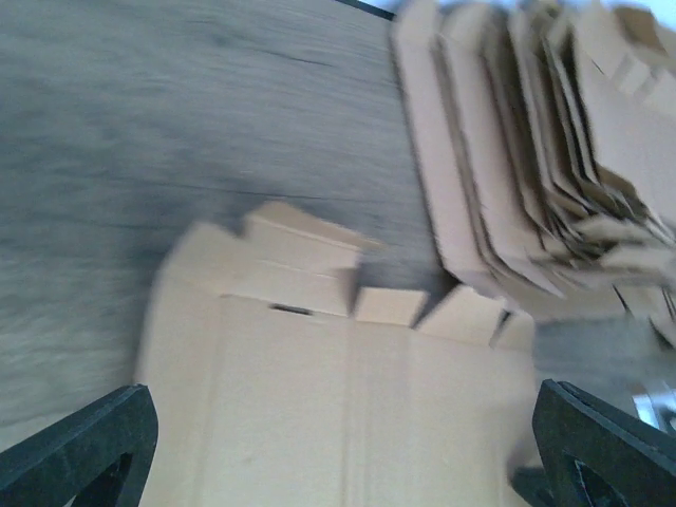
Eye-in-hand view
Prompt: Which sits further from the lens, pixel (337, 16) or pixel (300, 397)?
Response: Pixel (337, 16) is the farther one.

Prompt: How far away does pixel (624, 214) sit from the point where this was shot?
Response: That's 39 cm.

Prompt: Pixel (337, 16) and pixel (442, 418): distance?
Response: Around 38 cm.

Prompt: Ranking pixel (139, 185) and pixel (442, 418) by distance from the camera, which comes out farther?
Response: That's pixel (442, 418).

